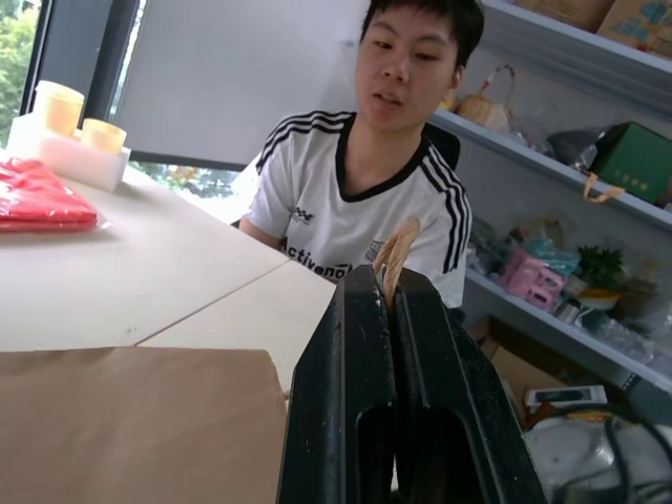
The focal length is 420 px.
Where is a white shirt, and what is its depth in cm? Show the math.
Location: (334, 231)
Endpoints: (260, 177), (470, 226)
Size in the image = sqrt((470 - 260)^2 + (226 - 177)^2) = 216 px
True size: about 40.9 cm
Distance from the camera = focal length * true size / size in the image = 420 * 40.9 / 216 = 79.5 cm
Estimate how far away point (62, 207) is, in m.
0.469
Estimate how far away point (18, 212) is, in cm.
42.0
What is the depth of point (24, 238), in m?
0.432
